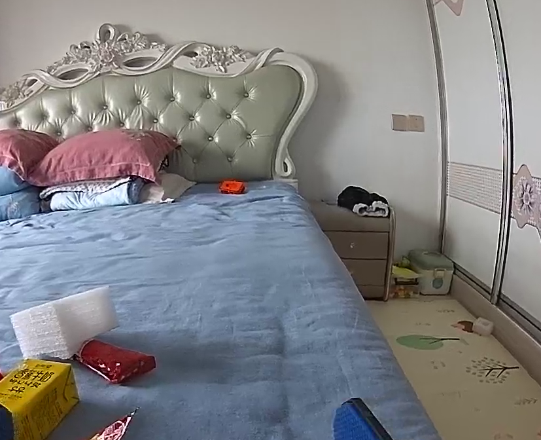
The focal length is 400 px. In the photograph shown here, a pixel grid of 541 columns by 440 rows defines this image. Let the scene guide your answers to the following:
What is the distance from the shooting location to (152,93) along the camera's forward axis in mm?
1985

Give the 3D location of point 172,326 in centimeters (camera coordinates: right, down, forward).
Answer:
(-11.6, 12.7, 45.8)

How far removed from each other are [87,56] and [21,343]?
2.076m

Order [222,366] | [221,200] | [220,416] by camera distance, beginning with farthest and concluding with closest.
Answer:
[221,200], [222,366], [220,416]

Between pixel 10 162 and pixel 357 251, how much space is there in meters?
1.643

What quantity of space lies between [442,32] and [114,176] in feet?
6.237

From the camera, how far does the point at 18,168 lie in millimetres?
1518

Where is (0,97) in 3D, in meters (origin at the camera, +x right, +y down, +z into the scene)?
(-1.558, -0.831, 1.968)

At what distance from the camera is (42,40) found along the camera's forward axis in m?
1.980

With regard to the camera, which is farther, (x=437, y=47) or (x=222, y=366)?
(x=437, y=47)

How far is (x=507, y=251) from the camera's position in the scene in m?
1.557

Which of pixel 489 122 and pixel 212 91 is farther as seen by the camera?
pixel 212 91

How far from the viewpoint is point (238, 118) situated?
200.0cm

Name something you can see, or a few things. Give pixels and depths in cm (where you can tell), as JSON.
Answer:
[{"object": "wardrobe", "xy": [514, 114]}, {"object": "nightstand", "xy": [360, 245], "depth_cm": 186.2}, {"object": "yellow carton", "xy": [36, 409], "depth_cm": 22.7}]

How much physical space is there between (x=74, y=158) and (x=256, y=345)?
1496 mm

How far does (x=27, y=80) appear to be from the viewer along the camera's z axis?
1.969 m

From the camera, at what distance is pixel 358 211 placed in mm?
1864

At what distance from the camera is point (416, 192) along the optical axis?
2209mm
